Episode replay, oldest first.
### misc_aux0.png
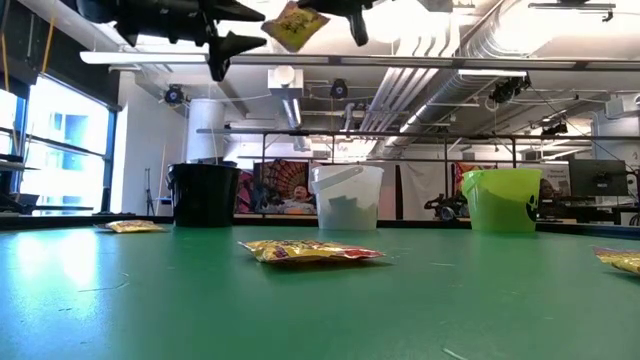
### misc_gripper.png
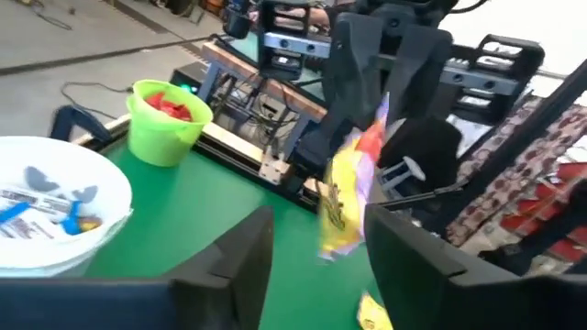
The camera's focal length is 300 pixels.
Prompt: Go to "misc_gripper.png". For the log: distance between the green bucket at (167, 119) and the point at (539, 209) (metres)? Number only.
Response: 4.59

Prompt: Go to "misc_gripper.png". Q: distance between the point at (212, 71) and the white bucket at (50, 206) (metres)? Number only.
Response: 1.44

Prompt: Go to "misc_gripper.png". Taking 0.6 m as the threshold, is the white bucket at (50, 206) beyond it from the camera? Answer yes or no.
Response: no

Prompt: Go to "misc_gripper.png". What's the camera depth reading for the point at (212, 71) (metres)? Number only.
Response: 1.64

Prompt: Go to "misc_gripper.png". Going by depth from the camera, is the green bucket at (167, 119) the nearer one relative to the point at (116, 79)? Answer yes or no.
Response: yes

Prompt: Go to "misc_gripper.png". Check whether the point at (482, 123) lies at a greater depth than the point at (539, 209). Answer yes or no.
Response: no

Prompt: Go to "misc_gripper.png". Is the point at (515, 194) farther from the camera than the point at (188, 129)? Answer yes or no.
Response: yes

